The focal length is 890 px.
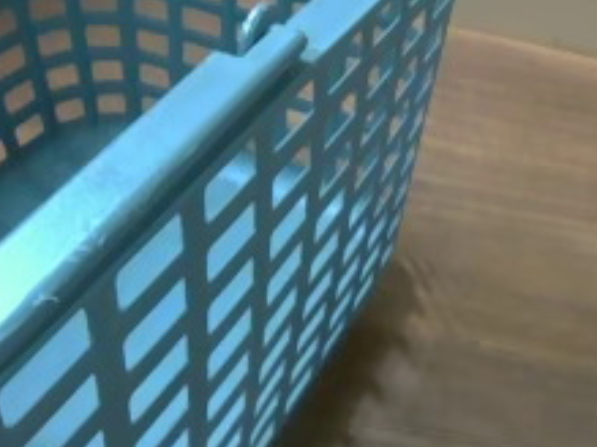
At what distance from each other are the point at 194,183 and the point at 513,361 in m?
0.341

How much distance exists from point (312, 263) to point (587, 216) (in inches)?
12.45

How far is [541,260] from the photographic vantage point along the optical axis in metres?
0.567

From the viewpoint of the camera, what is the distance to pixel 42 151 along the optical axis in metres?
0.596

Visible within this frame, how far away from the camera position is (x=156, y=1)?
1.835ft

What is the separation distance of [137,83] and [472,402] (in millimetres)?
294

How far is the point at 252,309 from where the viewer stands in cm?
31.1

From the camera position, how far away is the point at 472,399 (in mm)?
486

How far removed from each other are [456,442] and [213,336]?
221mm

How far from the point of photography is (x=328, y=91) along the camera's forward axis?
28.9cm

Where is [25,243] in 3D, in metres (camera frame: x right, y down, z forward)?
(-0.045, 0.004, 0.169)

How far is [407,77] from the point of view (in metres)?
0.376

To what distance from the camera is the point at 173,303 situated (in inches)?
10.92

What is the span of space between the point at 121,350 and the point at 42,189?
1.177ft

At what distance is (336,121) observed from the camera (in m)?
0.330

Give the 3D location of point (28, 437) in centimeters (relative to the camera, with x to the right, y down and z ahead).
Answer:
(-5.5, 4.6, 20.9)

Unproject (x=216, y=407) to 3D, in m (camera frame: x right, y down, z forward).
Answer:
(-0.026, 0.063, 0.321)

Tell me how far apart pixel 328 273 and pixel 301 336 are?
3.0 cm
